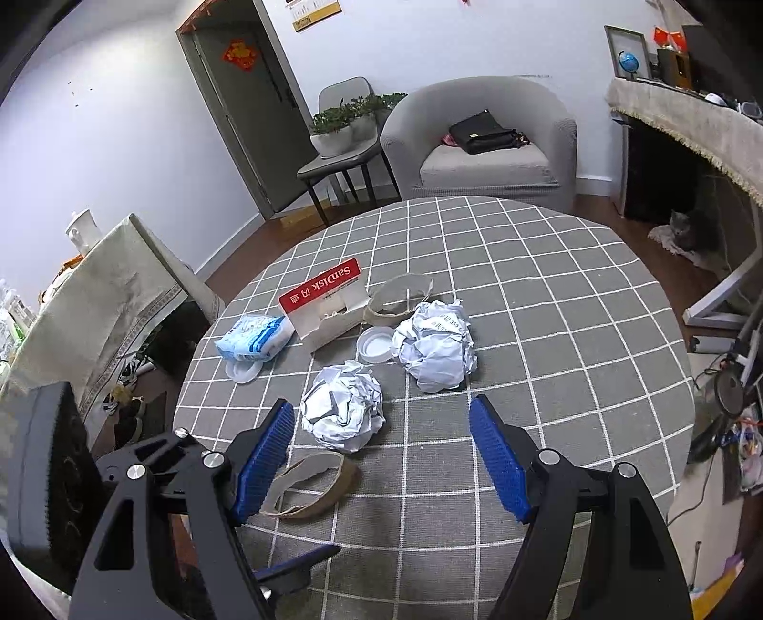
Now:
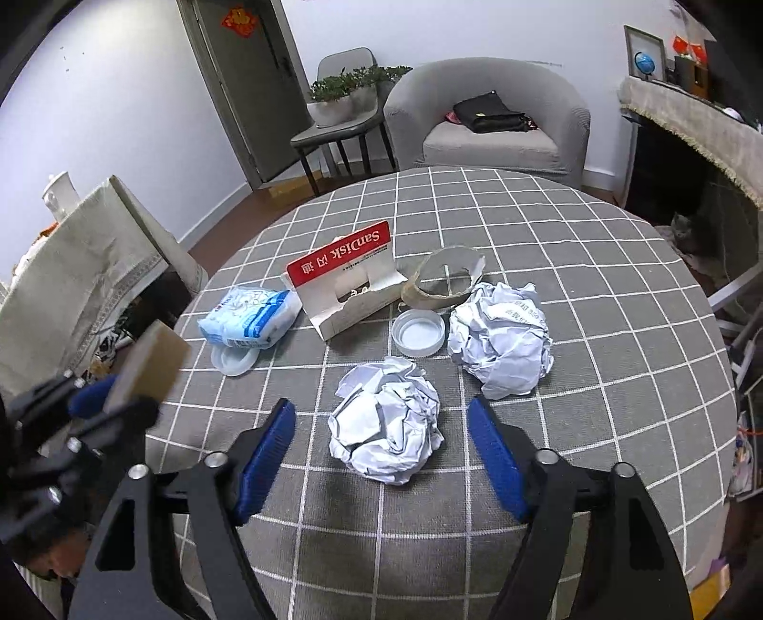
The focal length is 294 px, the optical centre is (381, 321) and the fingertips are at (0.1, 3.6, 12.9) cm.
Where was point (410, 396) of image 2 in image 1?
[352, 385]
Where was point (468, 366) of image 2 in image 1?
[405, 366]
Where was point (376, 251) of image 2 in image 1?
[349, 282]
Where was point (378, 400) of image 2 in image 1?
[331, 388]
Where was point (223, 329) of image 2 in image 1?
[234, 347]
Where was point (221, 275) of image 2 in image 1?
[234, 305]
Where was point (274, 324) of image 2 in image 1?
[272, 342]
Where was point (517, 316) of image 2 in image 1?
[439, 326]
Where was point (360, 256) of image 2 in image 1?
[336, 287]
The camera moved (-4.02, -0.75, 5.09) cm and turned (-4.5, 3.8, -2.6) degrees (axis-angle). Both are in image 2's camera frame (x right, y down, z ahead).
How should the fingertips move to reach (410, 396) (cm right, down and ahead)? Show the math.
Match in image 1: (352, 385)
Lens distortion: small
Corrected for the turn = (352, 385) rotated by (4.5, -3.8, 2.6) degrees = (330, 360)
Disparity in x = 330 − 410 = -80 px
Pixels from centre = 330 − 381 = -51 px
Depth = (focal length × move right − pixels from centre × move ahead) ÷ disparity = (294 × (-4.02) − (-51) × 5.09) ÷ (-80) = (-1181.88 − (-259.59)) ÷ (-80) = -922.29 ÷ (-80) = 11.5 cm
Right of the camera = (x − centre x) × depth ÷ focal length = (410 − 381) × 11.5 ÷ 294 = 1.1 cm
Down from the camera = (y − centre y) × depth ÷ focal length = (396 − 321) × 11.5 ÷ 294 = 2.9 cm
Offset = (right, down, depth) − fingertips = (1.1, 2.9, 11.5) − (0.1, 3.6, 12.9) = (1.0, -0.7, -1.4) cm
If I closed now, would that point be between the fingertips? yes
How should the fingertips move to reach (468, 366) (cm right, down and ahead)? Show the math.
Match in image 1: (405, 366)
Lens distortion: small
Corrected for the turn = (405, 366) rotated by (4.5, -3.8, 2.6) degrees = (384, 343)
Disparity in x = 384 − 468 = -84 px
Pixels from centre = 384 − 381 = 3 px
Depth = (focal length × move right − pixels from centre × move ahead) ÷ disparity = (294 × (-4.02) − 3 × 5.09) ÷ (-84) = (-1181.88 − 15.27) ÷ (-84) = -1197.15 ÷ (-84) = 14.3 cm
Right of the camera ≈ 4.4 cm
Down from the camera ≈ 2.3 cm
Offset = (right, down, depth) − fingertips = (4.4, 2.3, 14.3) − (0.1, 3.6, 12.9) = (4.3, -1.3, 1.4) cm
If I closed now, would that point be between the fingertips? no
